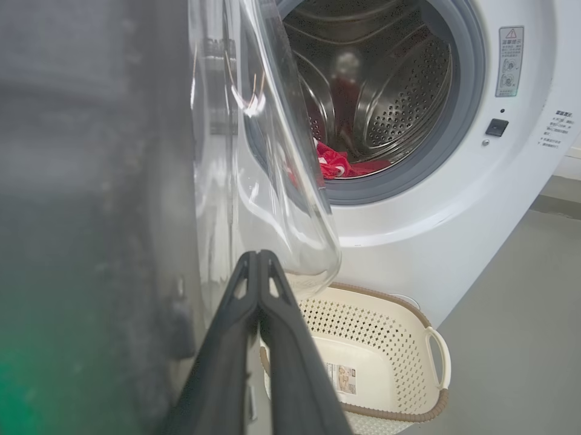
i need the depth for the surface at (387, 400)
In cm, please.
Maybe 56 cm.
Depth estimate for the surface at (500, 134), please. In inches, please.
Its depth is about 16 in.
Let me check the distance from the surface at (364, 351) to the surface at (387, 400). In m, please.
Approximately 0.10 m.
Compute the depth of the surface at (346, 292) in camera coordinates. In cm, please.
About 60 cm from the camera.
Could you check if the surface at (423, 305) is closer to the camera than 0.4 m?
No
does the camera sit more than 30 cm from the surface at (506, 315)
Yes
